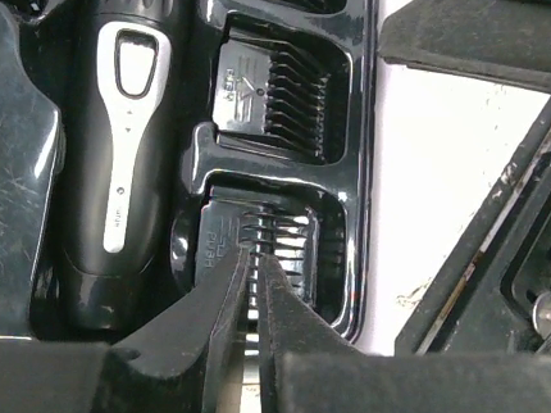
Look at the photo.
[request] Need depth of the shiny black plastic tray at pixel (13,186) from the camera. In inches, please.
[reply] Approximately 6 inches.
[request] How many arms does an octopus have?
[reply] Eight
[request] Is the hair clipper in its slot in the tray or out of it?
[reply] In its slot
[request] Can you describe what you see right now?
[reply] I see a black and silver hair clipper and black comb guards sitting in a shiny black plastic tray, with my dark gripper fingers in front.
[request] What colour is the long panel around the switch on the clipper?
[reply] Silver
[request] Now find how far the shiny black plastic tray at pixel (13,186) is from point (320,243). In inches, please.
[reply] Approximately 4 inches.
